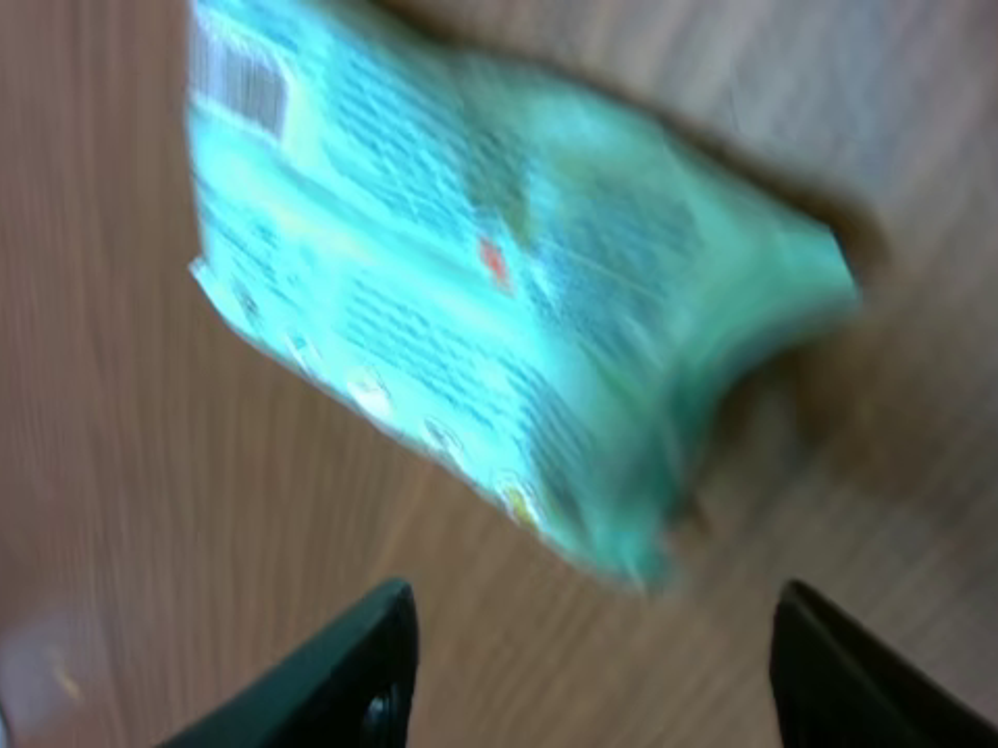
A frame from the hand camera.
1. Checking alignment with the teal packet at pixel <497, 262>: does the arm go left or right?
Left.
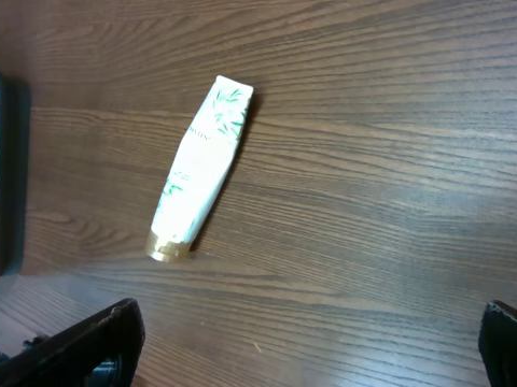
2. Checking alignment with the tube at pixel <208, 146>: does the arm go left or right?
Left.
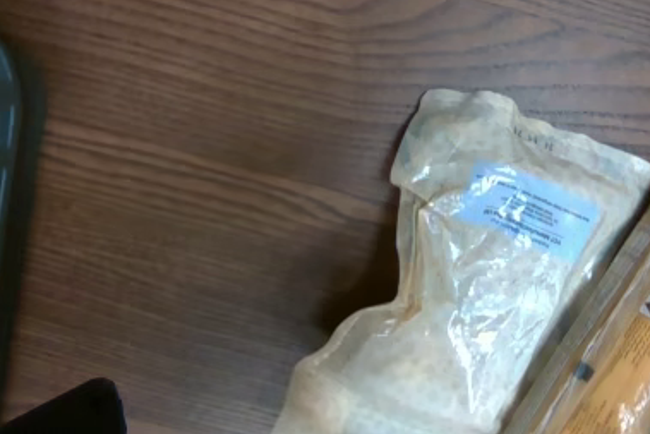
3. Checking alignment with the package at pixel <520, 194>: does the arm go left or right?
Right.
